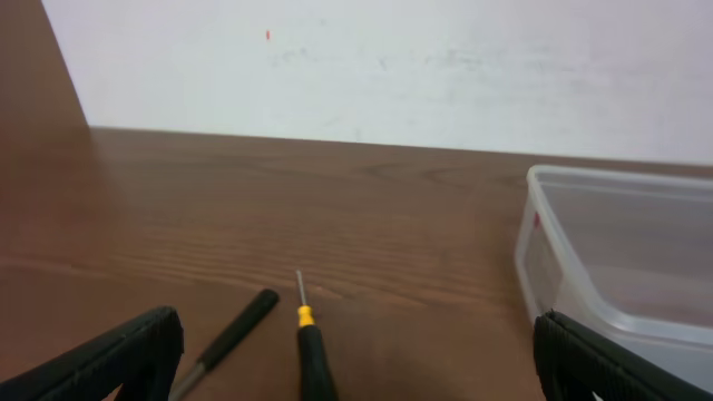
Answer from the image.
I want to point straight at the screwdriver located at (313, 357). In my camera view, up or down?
Down, in the camera frame.
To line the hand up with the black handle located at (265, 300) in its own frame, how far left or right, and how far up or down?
It's 8.0 cm to the left and 14.0 cm down.
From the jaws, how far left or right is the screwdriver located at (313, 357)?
Maybe 3.2 cm to the left.
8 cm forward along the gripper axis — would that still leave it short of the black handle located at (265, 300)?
Yes.
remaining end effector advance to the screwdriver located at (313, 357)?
11.2 cm ahead.
